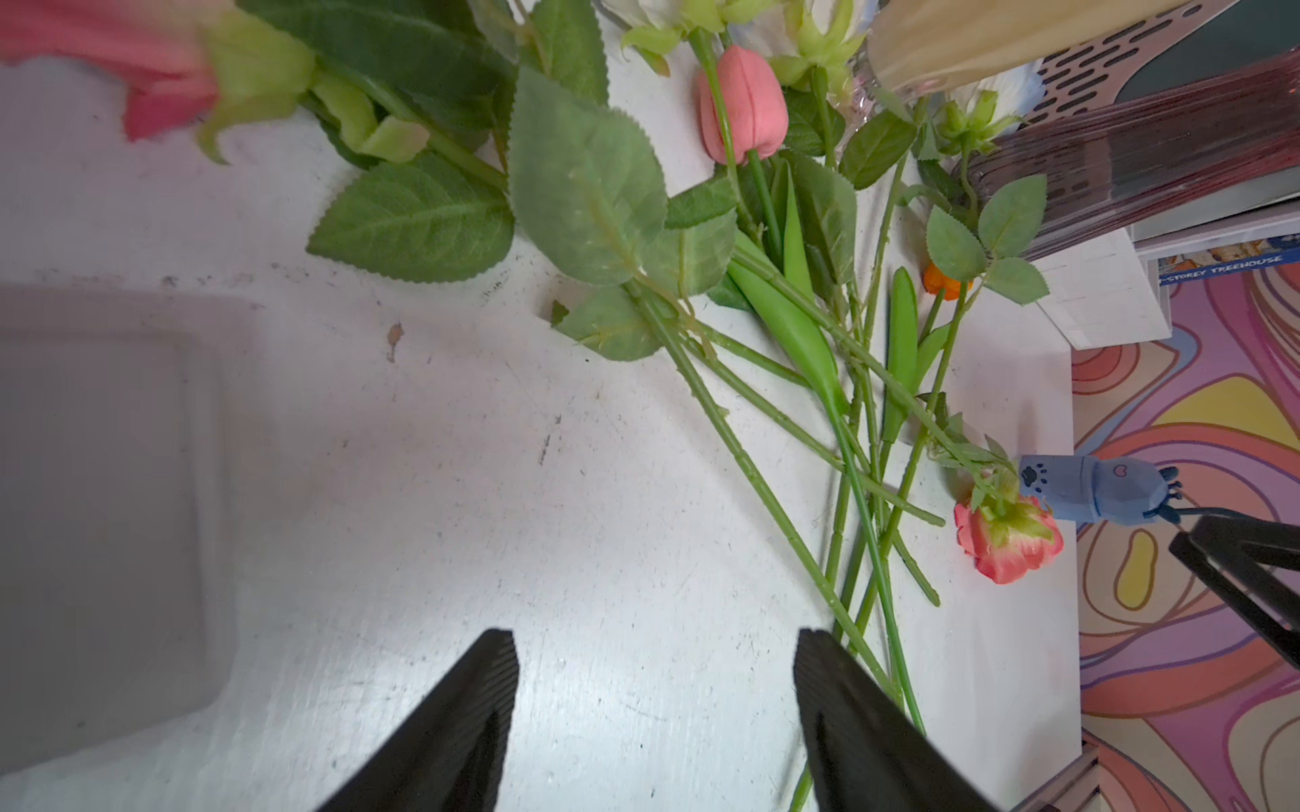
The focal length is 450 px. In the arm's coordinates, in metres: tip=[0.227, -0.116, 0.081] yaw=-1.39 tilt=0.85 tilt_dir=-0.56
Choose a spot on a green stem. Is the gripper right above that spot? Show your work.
Green stem: pixel (652, 317)
Going straight down, the gripper lands at: (523, 582)
Gap right in the image ≈ 0.027 m
Gap up in the image ≈ 0.081 m
Image right, in the arm's axes = (cos(yaw), sin(yaw)) = (cos(-1.39), sin(-1.39)) = (0.180, -0.984)
Image up, in the arm's axes = (-sin(yaw), cos(yaw)) = (0.984, 0.180)
Move = gap right * image right + gap up * image up = 0.027 * (0.180, -0.984) + 0.081 * (0.984, 0.180) = (0.085, -0.012) m
New position = tip + move = (0.227, -0.116) + (0.085, -0.012) = (0.312, -0.128) m
Length of the move = sqrt(0.085^2 + (-0.012)^2) = 0.086 m
Lined up (within 0.02 m)? 0.086 >= 0.02, so no
